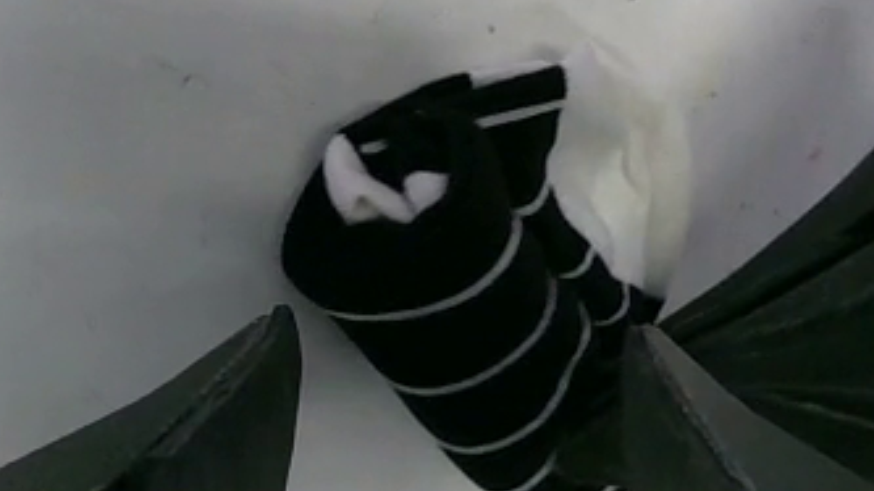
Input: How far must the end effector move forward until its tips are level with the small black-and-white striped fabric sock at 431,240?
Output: Around 1 inch to go.
